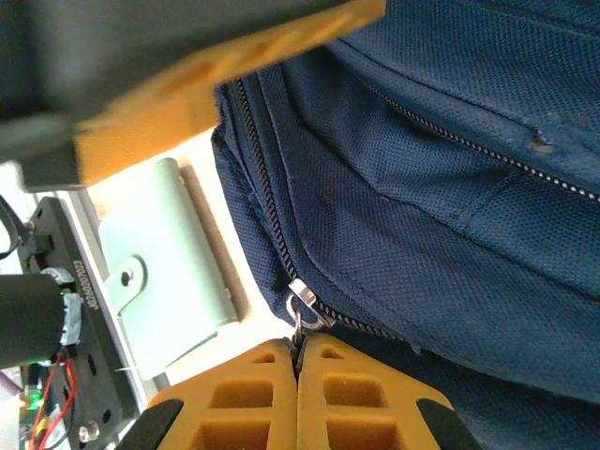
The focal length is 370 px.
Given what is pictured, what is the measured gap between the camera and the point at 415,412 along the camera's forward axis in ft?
0.195

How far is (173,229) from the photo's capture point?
7.89 inches

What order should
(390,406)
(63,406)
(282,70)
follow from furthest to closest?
(63,406) > (282,70) > (390,406)

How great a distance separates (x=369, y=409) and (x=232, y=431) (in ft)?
0.075

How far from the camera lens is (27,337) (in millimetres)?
234

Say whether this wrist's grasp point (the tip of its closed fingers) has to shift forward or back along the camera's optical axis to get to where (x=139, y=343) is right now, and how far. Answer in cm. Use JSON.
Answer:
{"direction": "forward", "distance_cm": 11.0}

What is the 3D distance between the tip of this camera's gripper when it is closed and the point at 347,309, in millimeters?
18

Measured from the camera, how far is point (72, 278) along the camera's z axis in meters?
0.270

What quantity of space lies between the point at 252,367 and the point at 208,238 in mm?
137

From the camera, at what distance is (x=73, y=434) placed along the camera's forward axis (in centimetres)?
25.1

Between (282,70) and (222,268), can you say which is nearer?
(282,70)

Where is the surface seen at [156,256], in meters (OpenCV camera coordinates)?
(-0.078, 0.018, 0.202)

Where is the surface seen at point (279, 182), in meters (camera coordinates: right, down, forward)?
(-0.006, -0.013, 0.120)

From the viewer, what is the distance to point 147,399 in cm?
22.3

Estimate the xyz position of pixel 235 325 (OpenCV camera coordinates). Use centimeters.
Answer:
(-3.1, 5.2, 18.6)

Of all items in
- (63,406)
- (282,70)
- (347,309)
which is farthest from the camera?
(63,406)

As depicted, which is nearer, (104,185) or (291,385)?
(291,385)

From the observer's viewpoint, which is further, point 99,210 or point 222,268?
point 99,210

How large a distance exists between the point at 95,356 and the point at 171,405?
223 mm

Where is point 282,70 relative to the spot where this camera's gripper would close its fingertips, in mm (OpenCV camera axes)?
(-6, -91, 45)

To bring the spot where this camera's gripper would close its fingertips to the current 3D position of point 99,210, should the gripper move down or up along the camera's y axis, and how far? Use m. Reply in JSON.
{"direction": "up", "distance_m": 0.043}

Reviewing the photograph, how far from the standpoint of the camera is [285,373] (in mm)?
72

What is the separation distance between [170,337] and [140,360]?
1.09 inches

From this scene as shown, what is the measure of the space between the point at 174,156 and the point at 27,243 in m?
0.181

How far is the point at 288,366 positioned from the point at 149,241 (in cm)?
15.5

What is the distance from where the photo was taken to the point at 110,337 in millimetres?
250

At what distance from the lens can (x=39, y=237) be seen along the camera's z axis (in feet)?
0.991
